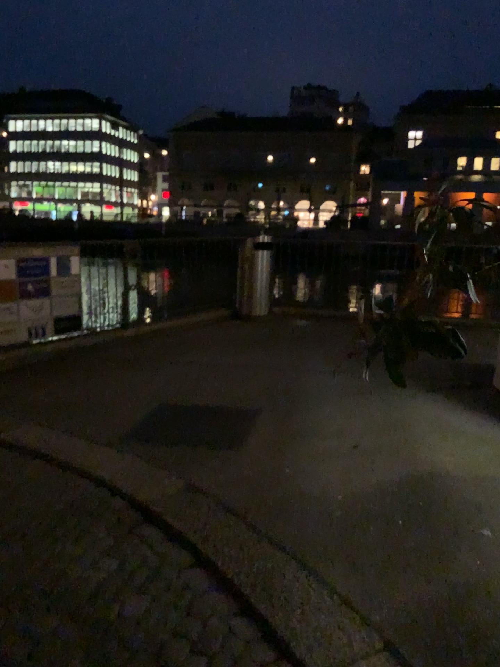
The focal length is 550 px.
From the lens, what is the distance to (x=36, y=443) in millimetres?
3586

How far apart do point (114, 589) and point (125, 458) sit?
1238mm

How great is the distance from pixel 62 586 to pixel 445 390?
3.36 meters

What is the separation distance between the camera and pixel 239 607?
207 centimetres

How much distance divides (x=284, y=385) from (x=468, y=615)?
9.57 ft

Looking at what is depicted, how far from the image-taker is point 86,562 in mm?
2324

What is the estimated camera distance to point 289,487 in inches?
117

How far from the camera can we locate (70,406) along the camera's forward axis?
4.25 m

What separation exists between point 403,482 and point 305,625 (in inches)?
49.4

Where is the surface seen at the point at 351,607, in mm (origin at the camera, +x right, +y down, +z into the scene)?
(377, 1032, 2037)

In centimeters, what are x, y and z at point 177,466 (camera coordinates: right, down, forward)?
(-42, 82, 324)

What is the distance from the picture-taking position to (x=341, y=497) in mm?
2855

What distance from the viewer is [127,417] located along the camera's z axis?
404cm

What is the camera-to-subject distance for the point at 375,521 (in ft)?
8.59

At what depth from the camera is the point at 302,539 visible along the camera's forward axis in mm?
2482

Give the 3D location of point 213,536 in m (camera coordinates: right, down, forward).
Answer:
(-0.16, 0.96, 2.53)

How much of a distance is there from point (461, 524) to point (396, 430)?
120cm
